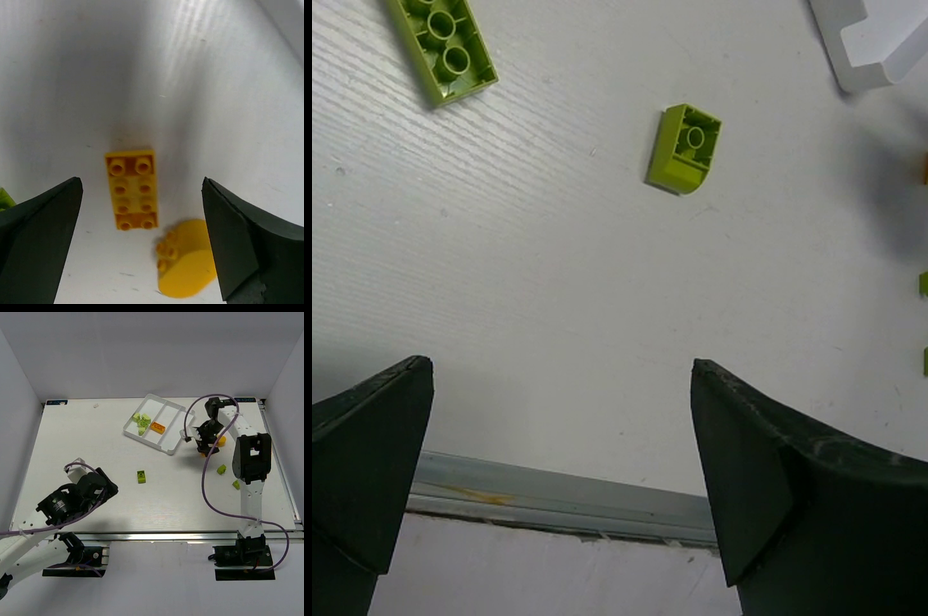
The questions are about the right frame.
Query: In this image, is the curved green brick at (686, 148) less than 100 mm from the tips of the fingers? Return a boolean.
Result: false
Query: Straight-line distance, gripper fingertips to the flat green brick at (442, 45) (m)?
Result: The fingertips are 0.186 m from the flat green brick at (442, 45).
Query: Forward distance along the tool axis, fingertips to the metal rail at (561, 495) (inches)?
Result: Approximately 1.6 in.
